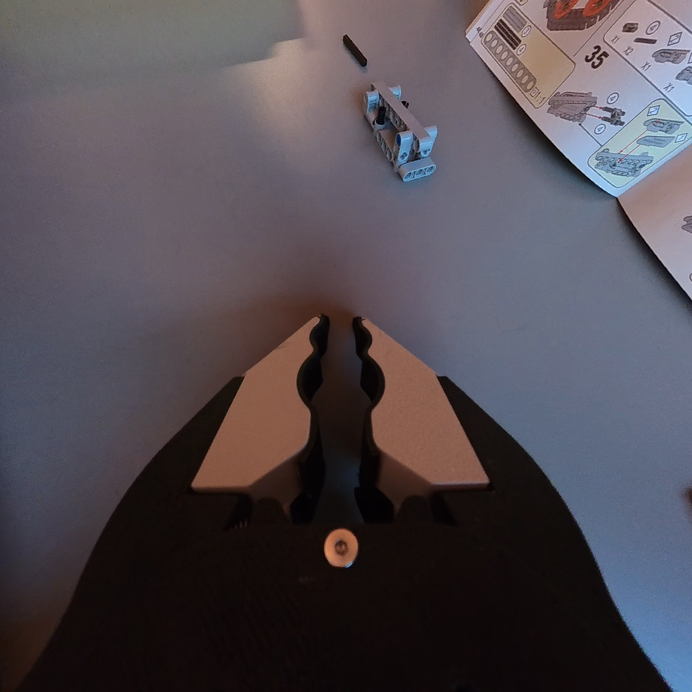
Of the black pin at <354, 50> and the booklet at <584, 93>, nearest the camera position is the booklet.
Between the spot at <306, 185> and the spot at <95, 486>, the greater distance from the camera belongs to the spot at <306, 185>.
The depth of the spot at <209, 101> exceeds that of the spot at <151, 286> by 4.1 centimeters.
